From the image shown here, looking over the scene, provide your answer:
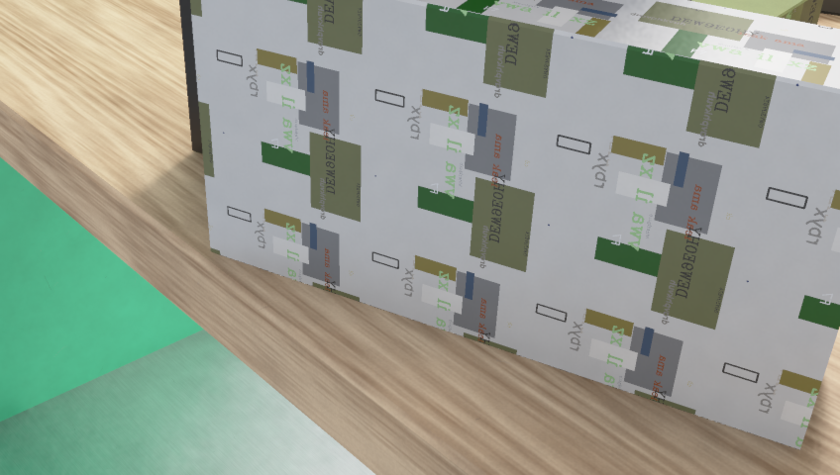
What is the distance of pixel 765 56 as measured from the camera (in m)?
0.23

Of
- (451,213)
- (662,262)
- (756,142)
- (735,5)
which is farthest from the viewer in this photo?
(735,5)

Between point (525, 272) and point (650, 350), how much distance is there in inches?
1.50

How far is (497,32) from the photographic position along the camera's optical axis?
0.24m

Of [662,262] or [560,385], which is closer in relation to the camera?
[662,262]

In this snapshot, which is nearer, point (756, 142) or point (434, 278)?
point (756, 142)

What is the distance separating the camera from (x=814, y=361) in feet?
0.81

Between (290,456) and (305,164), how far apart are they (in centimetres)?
111.7

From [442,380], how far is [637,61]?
0.10 metres

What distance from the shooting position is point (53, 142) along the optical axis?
38.6 cm

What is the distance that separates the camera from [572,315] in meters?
0.27

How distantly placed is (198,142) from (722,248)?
208mm

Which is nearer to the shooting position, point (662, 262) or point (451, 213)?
point (662, 262)

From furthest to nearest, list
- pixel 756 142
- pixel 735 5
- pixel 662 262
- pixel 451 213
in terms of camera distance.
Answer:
1. pixel 735 5
2. pixel 451 213
3. pixel 662 262
4. pixel 756 142

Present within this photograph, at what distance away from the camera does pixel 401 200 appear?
0.922 ft

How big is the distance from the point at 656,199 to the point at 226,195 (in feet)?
0.43

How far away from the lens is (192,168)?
1.223 feet

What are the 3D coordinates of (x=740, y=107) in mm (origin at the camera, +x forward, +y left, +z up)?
(226, -70, 29)

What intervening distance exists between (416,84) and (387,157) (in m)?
0.02

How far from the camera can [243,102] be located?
0.953 ft

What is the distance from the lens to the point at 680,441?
26.2 cm

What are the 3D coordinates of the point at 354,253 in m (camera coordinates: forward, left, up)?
(0.298, 0.019, -0.005)

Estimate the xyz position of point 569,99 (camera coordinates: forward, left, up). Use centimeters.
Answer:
(24.4, -3.5, 3.3)
